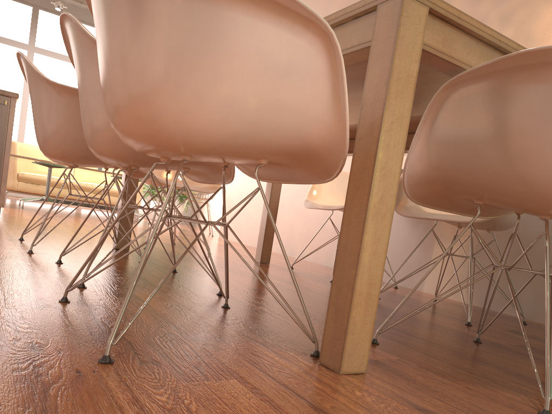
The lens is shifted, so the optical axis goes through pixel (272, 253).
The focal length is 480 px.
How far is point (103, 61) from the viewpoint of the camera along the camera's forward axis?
1002 mm

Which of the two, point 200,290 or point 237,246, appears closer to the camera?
point 200,290

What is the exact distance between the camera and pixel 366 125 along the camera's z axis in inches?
39.5

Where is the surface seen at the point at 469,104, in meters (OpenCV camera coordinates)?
(0.46, -0.35, 1.12)

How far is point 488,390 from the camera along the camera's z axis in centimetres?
106

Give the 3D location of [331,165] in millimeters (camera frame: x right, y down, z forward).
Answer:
(135, -200, 1082)

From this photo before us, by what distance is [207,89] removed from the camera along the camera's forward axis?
2.98ft

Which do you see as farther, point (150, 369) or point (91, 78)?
point (91, 78)

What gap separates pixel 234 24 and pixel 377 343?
2.94 feet

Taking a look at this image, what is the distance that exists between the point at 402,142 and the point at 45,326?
2.80 ft

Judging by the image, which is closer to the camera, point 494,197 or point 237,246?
point 494,197

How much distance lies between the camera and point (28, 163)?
6.82 metres

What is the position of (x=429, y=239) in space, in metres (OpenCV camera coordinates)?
(0.98, -0.09, 2.98)

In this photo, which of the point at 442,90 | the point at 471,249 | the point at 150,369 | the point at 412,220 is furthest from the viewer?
the point at 412,220

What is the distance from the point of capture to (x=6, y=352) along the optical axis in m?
0.83

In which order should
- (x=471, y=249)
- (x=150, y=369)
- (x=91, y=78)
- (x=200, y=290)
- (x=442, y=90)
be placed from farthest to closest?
(x=471, y=249), (x=200, y=290), (x=91, y=78), (x=442, y=90), (x=150, y=369)

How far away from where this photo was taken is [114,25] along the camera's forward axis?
936 millimetres

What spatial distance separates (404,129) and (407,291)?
202cm

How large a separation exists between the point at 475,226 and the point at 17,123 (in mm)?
7820

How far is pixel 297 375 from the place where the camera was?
0.95 metres

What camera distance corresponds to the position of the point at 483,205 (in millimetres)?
1384

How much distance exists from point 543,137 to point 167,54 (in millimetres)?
788

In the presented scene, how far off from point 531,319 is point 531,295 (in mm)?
119
